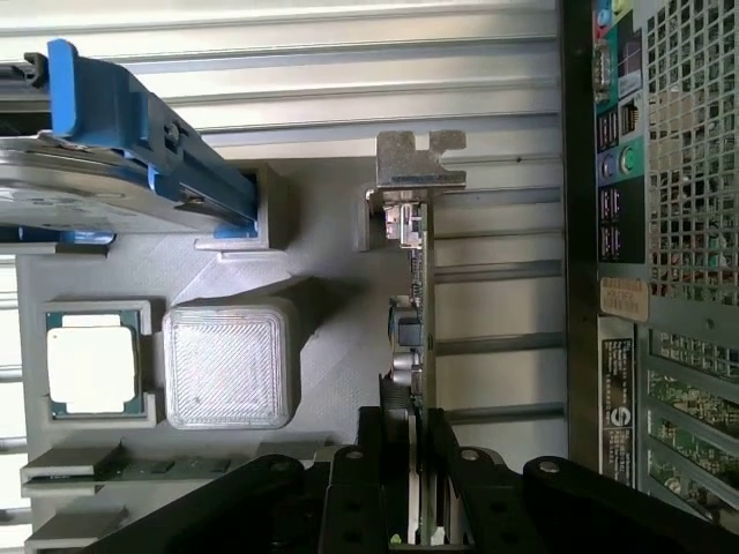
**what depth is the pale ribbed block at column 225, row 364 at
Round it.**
Roughly 10cm.

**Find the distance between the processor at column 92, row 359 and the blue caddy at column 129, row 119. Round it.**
Roughly 17cm.

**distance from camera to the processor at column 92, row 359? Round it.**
Roughly 22cm.

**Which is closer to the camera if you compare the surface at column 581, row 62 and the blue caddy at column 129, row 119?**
The blue caddy at column 129, row 119.

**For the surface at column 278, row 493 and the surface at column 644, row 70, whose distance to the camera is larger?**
The surface at column 644, row 70.

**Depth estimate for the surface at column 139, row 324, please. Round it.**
Roughly 22cm.

